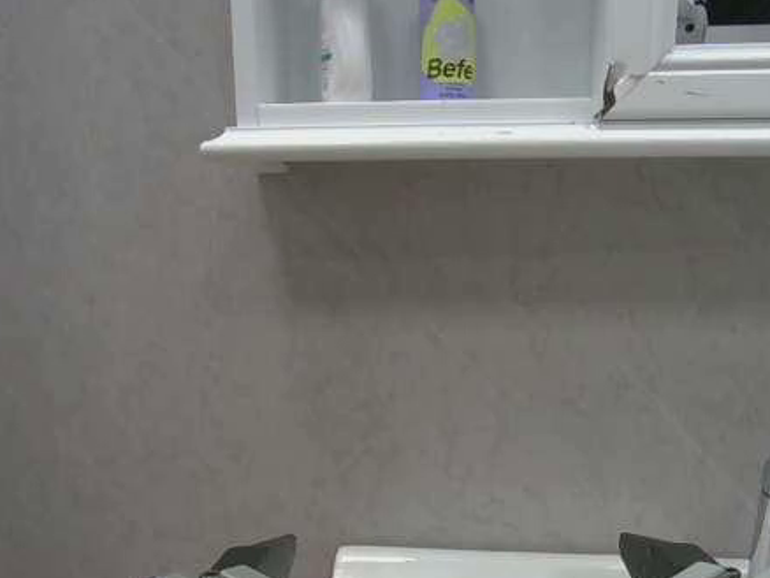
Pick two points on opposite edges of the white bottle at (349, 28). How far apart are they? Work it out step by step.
Real size ≈ 3.7 cm
Edges: (321, 30), (369, 28)
Apparent size = √((369 - 321)² + (30 - 28)²) = 48 px
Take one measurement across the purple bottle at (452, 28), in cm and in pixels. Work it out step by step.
Real size ≈ 4.1 cm
Edges: (423, 29), (475, 28)
Apparent size = √((475 - 423)² + (29 - 28)²) = 52 px
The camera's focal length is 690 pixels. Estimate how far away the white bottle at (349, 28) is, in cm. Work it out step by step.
Distance from the camera = focal length × real size / apparent size = 690 × 3.7 / 48 = 53.2 cm
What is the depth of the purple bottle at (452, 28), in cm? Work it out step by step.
Distance from the camera = focal length × real size / apparent size = 690 × 4.1 / 52 = 54.4 cm
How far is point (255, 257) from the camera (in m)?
0.651
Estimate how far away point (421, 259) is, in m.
0.635
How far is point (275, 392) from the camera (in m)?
0.678
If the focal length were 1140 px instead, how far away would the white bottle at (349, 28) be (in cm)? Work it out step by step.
Distance from the camera = focal length × real size / apparent size = 1140 × 3.7 / 48 = 87.9 cm
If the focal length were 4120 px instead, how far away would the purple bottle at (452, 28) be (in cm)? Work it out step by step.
Distance from the camera = focal length × real size / apparent size = 4120 × 4.1 / 52 = 324.8 cm
